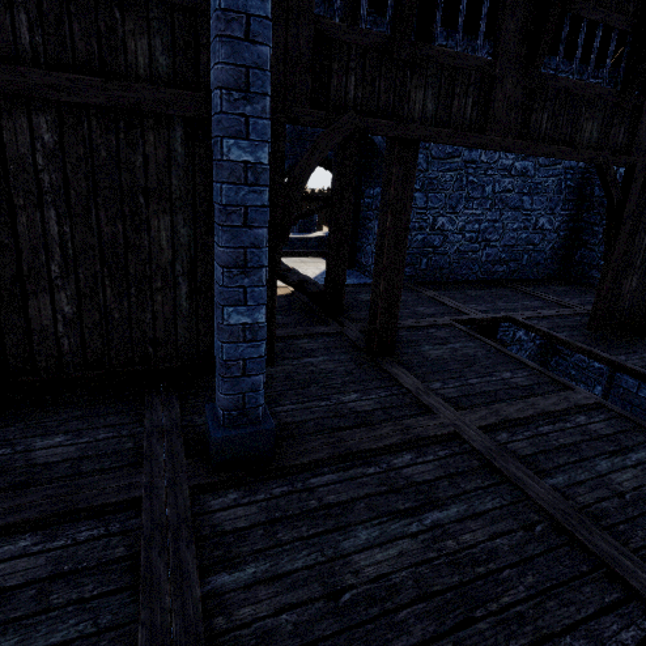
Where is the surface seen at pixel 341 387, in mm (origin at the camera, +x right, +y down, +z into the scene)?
(244, 789, 5232)

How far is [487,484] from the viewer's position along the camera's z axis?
370 cm

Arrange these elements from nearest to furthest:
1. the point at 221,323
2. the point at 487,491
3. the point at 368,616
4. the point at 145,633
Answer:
the point at 145,633, the point at 368,616, the point at 221,323, the point at 487,491

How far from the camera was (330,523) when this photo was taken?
3.21 metres

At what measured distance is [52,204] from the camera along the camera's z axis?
4.02 meters

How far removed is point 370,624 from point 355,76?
4.99 metres

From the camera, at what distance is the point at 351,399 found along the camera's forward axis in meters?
4.97

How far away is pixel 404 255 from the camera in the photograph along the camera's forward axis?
18.6 ft

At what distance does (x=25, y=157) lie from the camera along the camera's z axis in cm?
383

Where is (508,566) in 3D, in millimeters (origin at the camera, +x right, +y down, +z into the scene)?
(1290, 1685, 2932)

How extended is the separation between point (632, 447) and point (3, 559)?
550 centimetres

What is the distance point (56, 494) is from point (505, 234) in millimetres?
11503

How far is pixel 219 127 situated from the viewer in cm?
286

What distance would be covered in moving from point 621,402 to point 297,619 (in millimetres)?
6230

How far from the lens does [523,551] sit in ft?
9.99

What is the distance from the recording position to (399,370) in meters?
5.71

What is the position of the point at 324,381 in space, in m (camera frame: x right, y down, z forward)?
(0.03, 0.73, 5.37)

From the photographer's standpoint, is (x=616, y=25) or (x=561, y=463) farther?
(x=616, y=25)

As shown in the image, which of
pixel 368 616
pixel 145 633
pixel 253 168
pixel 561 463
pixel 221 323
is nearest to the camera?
pixel 145 633

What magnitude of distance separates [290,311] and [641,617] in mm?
6296

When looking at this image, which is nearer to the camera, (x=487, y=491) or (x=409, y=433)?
(x=487, y=491)

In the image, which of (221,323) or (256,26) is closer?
(256,26)

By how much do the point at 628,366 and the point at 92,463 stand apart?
7.25 meters
